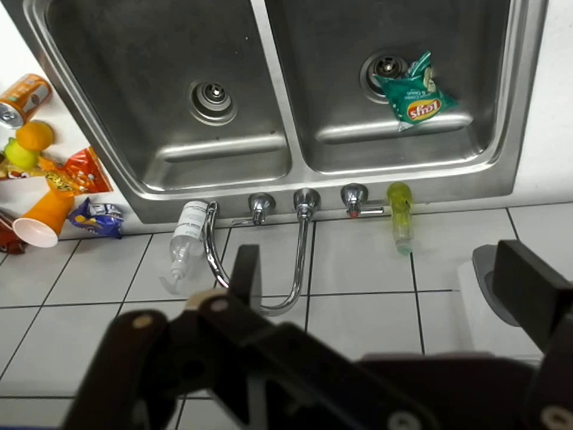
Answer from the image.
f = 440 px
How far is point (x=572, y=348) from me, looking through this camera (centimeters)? Measured from the camera, point (x=572, y=348) is 8.5 cm away.
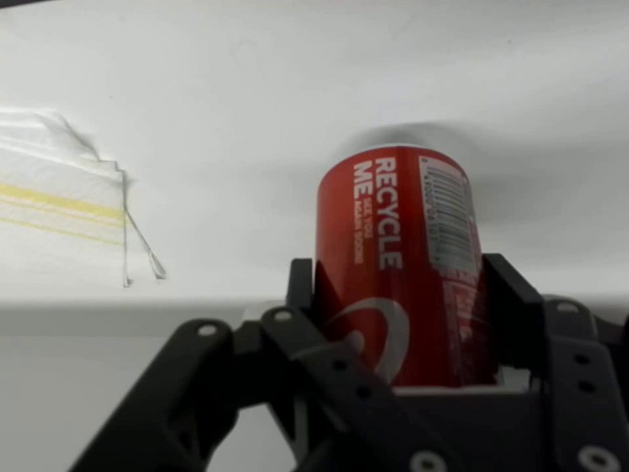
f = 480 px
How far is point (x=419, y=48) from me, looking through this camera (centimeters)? Measured from the camera, point (x=419, y=48) is 15.3 cm away.
